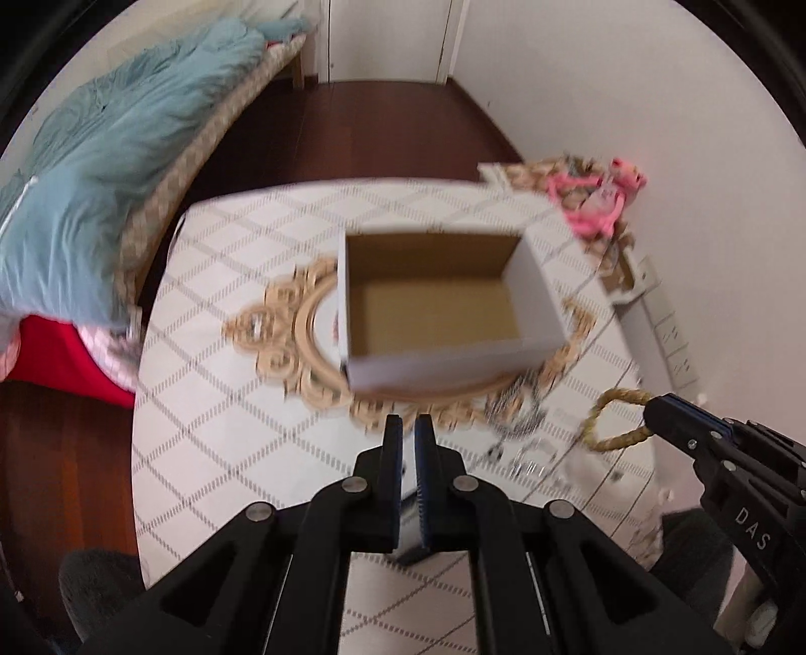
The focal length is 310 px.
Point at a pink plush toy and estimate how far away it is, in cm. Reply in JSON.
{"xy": [597, 214], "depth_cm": 65.7}
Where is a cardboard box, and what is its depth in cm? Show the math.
Location: (434, 310)
Endpoints: (451, 233), (454, 388)
Size in pixels = √((454 - 451)² + (388 - 233)²) = 155 px
Physical size ≈ 14.4 cm
Distance from the camera = focal length × physical size / size in pixels = 310 × 14.4 / 155 = 28.8 cm
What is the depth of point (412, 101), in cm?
149.2
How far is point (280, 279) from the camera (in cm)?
30.7
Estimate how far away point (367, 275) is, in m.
0.307
